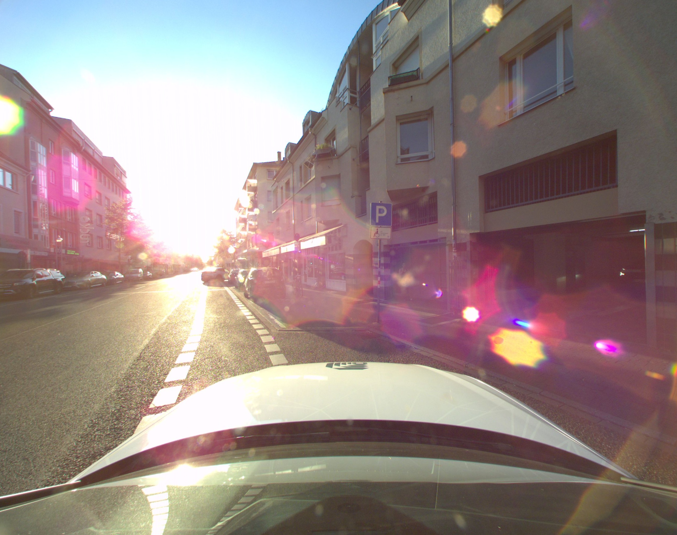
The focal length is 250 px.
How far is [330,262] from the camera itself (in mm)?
17018

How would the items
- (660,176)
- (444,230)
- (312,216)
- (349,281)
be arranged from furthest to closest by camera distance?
(312,216), (349,281), (444,230), (660,176)

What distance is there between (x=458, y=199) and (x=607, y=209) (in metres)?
3.21

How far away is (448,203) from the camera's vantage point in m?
7.73

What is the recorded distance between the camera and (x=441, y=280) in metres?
9.82

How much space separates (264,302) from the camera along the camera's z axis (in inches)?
454

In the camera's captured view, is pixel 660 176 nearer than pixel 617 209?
Yes

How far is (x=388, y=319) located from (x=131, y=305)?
10.8m

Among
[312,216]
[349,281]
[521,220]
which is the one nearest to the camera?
[521,220]

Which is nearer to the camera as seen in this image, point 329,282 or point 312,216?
point 329,282

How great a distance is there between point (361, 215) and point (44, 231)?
1160 inches

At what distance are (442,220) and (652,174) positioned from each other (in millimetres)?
4271

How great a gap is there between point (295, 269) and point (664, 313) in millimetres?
19357

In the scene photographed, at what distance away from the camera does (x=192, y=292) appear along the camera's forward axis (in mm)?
16729

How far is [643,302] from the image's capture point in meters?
4.29

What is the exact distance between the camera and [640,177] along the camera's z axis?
4.32 meters

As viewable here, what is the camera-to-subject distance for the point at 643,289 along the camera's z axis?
14.1ft

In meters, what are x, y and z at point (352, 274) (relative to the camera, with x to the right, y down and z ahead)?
(0.46, 0.43, 12.99)

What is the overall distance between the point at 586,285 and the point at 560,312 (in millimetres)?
6272

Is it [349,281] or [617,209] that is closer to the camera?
[617,209]

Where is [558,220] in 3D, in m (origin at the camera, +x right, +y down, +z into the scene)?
(4.64, -0.98, 5.47)

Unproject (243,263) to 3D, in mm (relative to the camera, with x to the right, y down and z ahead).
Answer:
(-21120, -566, 53685)

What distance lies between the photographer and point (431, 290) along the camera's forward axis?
1030cm
